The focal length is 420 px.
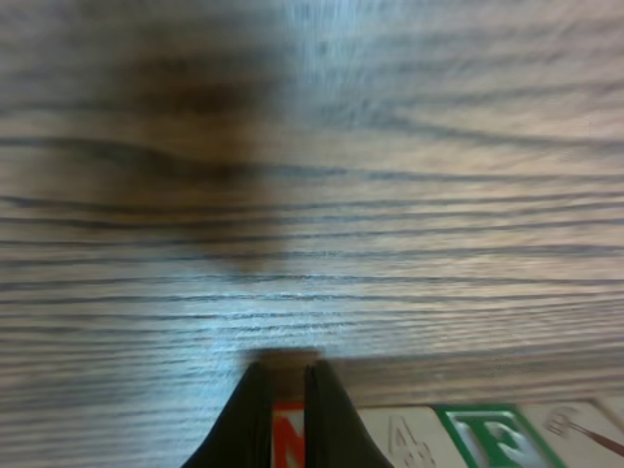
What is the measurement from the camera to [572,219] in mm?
125

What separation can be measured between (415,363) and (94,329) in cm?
9.5

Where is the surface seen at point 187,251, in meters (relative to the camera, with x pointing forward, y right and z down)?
(0.107, -0.032, 0.005)

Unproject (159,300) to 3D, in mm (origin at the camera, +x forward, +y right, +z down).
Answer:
(110, -41, 18)

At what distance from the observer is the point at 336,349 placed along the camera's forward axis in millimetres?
126

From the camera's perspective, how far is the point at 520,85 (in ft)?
0.353

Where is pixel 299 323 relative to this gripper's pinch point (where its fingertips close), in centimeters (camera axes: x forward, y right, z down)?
(2.6, 0.4, -0.8)

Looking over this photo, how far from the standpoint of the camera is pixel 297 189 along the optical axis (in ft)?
0.350

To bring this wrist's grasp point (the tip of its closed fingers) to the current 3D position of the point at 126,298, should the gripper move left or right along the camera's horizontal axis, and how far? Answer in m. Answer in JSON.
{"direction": "left", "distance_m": 0.042}

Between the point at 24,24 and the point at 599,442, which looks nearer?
the point at 24,24

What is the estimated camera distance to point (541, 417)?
5.59 inches

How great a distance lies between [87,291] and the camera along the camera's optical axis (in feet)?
0.347

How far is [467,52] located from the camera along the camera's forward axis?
0.102 meters

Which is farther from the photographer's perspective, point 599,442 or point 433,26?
point 599,442

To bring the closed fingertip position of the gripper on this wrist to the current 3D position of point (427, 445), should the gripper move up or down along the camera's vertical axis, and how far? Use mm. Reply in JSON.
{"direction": "down", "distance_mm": 28}

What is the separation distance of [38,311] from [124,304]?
0.022 metres

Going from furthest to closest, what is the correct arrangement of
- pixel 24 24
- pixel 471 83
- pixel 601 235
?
pixel 601 235 > pixel 471 83 > pixel 24 24

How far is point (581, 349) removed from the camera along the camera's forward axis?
0.144 meters

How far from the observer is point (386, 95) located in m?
0.102

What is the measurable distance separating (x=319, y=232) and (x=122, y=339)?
6.1cm

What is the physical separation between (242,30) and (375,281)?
2.86 inches

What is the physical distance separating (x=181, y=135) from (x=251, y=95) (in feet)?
0.062

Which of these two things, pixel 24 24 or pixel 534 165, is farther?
pixel 534 165

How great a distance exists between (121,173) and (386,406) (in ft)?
0.351

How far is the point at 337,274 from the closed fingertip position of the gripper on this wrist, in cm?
3.5

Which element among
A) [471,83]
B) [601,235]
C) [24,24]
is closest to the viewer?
[24,24]

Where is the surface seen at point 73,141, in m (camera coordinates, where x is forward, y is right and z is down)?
(0.093, -0.055, -0.021)
